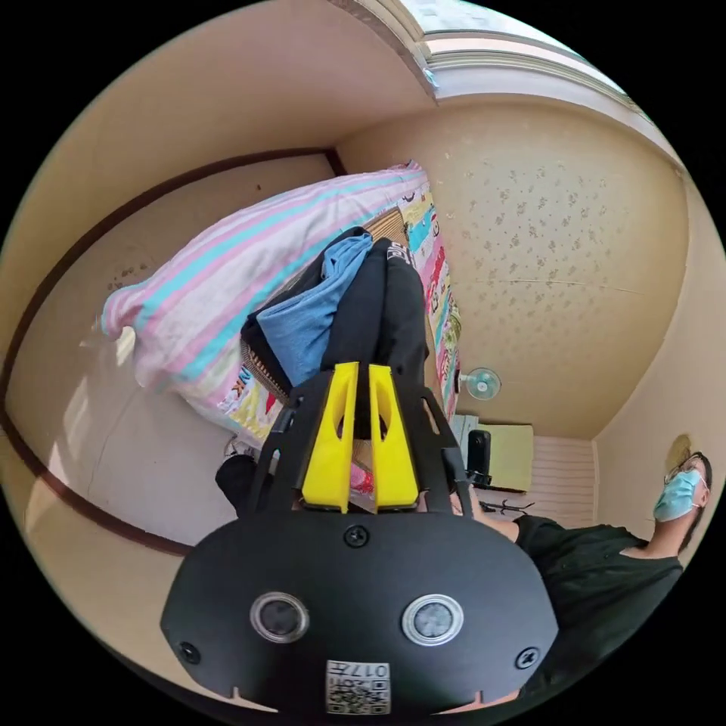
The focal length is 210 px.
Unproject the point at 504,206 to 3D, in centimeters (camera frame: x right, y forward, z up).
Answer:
(94.4, 102.0, 113.1)

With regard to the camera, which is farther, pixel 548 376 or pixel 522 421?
pixel 522 421

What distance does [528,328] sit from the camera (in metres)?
1.81

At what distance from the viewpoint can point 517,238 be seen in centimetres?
115.3

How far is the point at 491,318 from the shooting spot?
1.92 meters

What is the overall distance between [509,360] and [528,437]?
1643 mm

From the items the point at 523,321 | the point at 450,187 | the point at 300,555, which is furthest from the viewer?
the point at 523,321

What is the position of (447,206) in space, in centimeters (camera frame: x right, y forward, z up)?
(57.9, 119.8, 118.5)

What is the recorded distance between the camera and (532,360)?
2.07m

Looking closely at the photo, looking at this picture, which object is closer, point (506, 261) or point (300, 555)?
point (300, 555)

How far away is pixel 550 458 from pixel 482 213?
12.699ft

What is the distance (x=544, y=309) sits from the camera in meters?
1.53

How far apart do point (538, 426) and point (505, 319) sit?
2.36 m

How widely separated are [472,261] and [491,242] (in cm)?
23.2

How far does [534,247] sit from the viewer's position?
113.5 cm

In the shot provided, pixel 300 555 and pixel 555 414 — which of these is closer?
pixel 300 555

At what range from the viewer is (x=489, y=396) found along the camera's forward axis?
221.0 centimetres

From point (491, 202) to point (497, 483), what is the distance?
342.7cm

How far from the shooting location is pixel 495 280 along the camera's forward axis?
1512 millimetres

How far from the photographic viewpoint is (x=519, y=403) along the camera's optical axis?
2.69 metres

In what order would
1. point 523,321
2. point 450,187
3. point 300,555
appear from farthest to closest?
point 523,321 > point 450,187 > point 300,555

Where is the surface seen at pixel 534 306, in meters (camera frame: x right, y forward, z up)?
(1.542, 1.558, 0.599)

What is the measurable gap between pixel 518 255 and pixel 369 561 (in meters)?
1.93
